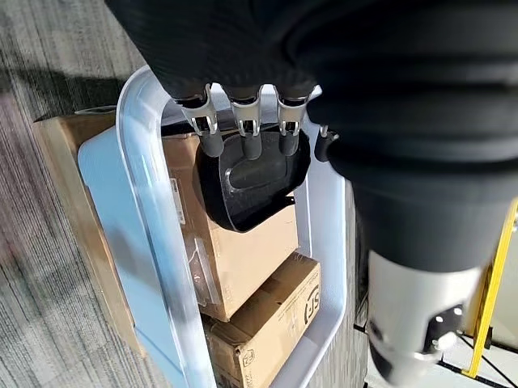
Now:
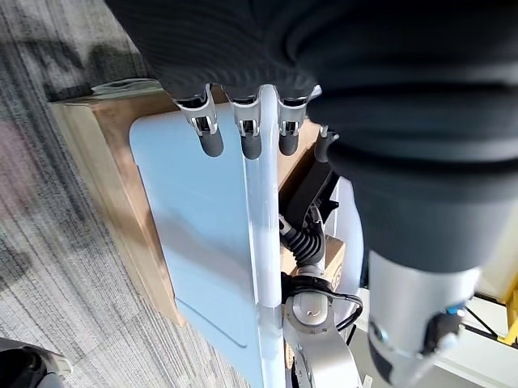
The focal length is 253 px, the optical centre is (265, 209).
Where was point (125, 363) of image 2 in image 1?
out of view
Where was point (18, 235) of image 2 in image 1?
out of view
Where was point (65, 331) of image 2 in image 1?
[22, 356]
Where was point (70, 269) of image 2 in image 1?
[33, 288]
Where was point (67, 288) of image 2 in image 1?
[29, 308]
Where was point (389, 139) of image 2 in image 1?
on the gripper
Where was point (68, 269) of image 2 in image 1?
[32, 288]
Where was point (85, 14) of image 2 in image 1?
[77, 50]
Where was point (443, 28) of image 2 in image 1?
on the gripper
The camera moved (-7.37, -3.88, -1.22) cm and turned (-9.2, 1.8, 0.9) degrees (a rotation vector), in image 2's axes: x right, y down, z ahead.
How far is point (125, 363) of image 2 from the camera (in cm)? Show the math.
In image 1: out of view, so can't triangulate
Depth by eye ~ 66.8 cm
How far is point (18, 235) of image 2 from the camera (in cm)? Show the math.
In image 1: out of view, so can't triangulate
Depth by eye ~ 43.6 cm
